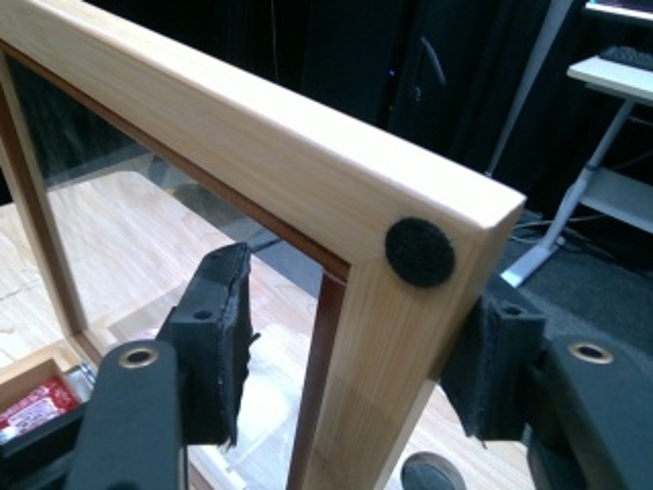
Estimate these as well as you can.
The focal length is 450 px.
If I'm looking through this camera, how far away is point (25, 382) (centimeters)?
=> Roughly 27.4 centimeters.
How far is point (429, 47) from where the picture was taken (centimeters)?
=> Roughly 139.0 centimeters.
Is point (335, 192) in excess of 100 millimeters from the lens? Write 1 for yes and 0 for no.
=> 0
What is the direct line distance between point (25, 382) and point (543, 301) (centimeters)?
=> Roughly 164.0 centimeters.
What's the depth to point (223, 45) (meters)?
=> Roughly 1.355 meters.
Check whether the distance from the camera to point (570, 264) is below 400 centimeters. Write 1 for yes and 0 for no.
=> 1
